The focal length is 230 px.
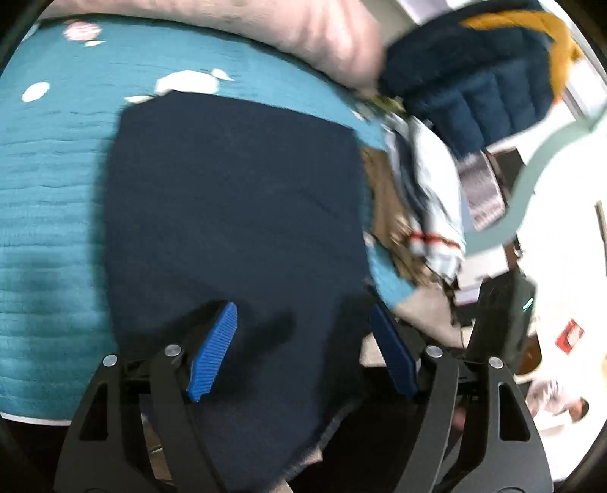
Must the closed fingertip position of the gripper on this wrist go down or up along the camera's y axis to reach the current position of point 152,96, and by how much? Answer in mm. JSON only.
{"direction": "up", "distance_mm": 227}

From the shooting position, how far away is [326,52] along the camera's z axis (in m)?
0.385

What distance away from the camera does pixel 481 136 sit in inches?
23.52

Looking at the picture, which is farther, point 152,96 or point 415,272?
point 415,272

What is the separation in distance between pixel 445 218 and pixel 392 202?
0.356 feet

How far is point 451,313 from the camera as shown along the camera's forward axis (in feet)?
6.708

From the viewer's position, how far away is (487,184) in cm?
93.7

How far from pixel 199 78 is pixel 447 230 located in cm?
49.2

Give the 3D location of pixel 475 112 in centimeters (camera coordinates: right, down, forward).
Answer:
(57.1, -43.6, 51.9)

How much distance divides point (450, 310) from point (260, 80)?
2.547 m

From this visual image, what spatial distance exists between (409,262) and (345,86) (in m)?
0.516

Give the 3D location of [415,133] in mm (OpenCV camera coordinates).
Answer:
(222, -218, 384)

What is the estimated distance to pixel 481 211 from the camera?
1046 mm

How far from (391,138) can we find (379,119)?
37.7 cm

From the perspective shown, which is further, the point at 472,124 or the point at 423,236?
the point at 472,124

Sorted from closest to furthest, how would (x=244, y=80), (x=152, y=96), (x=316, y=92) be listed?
1. (x=152, y=96)
2. (x=244, y=80)
3. (x=316, y=92)

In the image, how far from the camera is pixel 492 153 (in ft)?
5.906

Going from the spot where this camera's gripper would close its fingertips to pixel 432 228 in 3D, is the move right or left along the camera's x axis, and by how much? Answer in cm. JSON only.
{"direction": "right", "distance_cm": 21.8}

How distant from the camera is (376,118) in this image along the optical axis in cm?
68.1

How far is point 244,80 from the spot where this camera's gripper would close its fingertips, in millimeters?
393

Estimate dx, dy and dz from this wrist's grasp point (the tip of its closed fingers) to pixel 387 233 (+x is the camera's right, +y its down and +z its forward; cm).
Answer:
(15.1, -5.4, 26.6)

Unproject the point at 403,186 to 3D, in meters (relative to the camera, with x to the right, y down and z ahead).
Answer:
(0.181, -0.105, 0.385)

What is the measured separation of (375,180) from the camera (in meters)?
0.435

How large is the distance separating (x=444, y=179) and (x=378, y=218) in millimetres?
182

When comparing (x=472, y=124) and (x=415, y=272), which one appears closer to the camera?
(x=415, y=272)

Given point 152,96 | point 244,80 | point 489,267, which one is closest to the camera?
point 152,96

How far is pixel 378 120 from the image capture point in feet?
2.241
